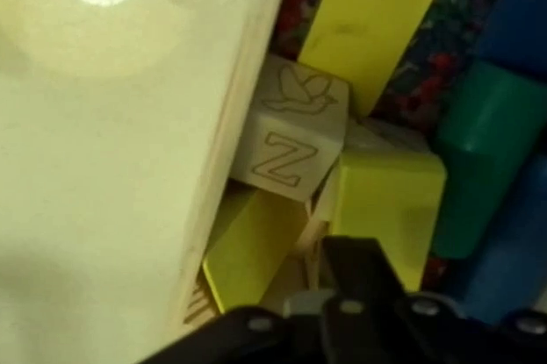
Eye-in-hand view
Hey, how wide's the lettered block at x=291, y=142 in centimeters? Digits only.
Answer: 2.7
